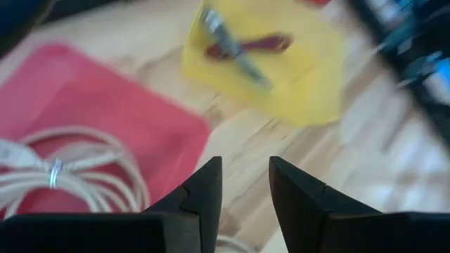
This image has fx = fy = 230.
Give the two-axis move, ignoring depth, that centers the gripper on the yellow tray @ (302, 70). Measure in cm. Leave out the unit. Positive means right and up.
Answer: [+13.6, +1.1]
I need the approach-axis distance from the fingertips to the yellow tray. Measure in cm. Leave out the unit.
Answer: 35.5
